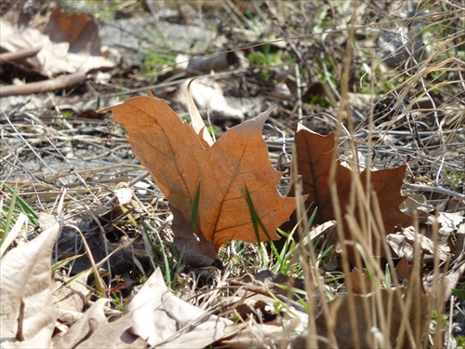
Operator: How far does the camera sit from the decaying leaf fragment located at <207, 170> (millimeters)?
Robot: 654
